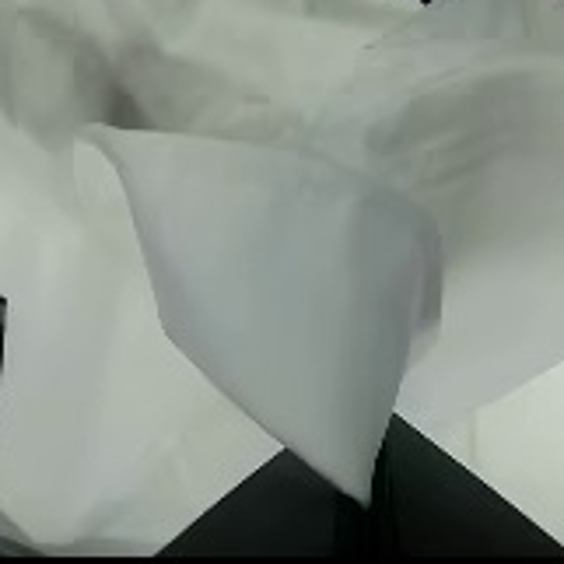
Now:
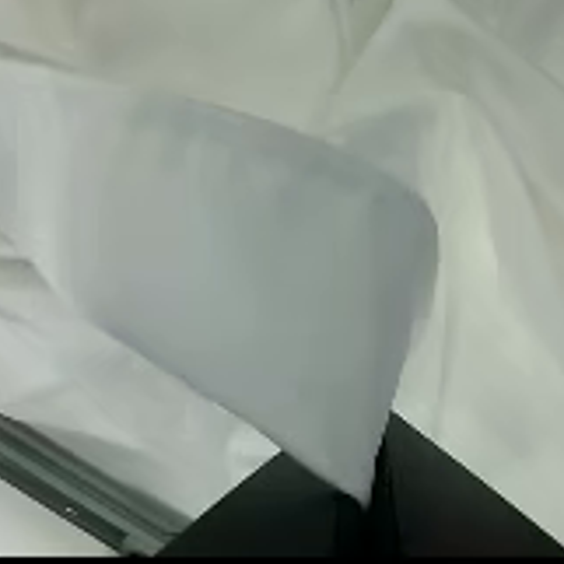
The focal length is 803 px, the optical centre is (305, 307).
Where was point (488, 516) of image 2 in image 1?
on the gripper
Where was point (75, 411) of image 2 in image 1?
[75, 502]
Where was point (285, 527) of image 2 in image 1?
on the gripper
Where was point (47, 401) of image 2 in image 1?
[47, 496]
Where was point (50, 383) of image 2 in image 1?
[52, 475]
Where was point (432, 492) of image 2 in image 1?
on the gripper
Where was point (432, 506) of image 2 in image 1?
on the gripper
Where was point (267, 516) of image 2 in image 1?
on the gripper
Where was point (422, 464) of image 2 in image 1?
on the gripper
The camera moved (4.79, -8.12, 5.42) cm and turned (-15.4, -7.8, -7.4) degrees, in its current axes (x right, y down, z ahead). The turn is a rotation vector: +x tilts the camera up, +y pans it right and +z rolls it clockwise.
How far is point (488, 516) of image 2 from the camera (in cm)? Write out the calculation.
In image 1: it moves with the camera, so can't triangulate
Estimated depth ≈ 11.7 cm
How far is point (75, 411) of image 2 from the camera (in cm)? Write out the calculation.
In image 1: (75, 502)
Lens distortion: small
With the camera's turn undone = (75, 502) rotated by (15.4, 7.8, 7.4) degrees = (186, 258)
Shift in y = 258 − 411 = -153 px
Pixels from centre = 258 − 307 = -49 px
Depth = (focal length × move down − pixels from centre × move ahead) ÷ shift = (803 × (-8.12) − (-49) × 5.42) ÷ (-153) = (-6520.36 − (-265.58)) ÷ (-153) = -6254.78 ÷ (-153) = 40.9 cm
